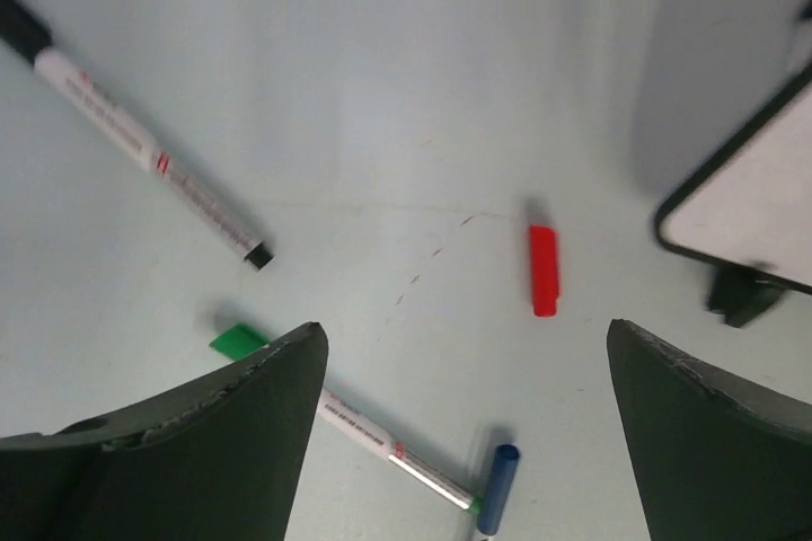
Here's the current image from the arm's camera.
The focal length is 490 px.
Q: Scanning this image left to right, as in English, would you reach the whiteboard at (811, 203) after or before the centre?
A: After.
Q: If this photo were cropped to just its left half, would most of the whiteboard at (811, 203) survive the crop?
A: No.
